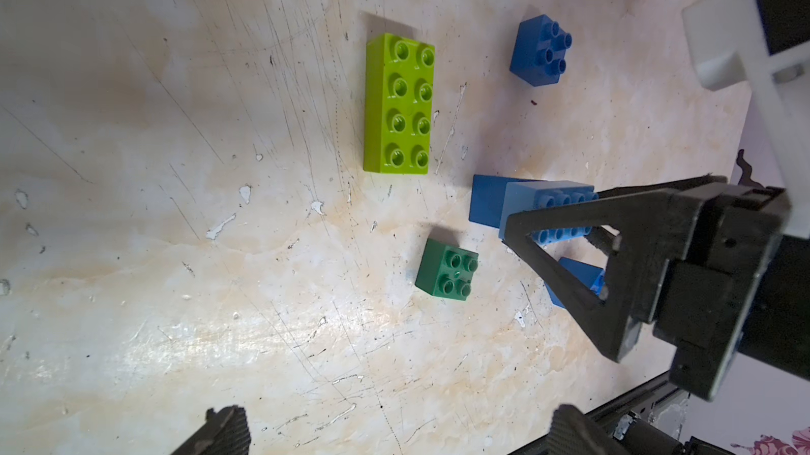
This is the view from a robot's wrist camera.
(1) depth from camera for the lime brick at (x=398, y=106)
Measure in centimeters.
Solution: Maybe 17 cm.
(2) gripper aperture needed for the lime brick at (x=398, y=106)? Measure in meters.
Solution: Roughly 0.04 m.
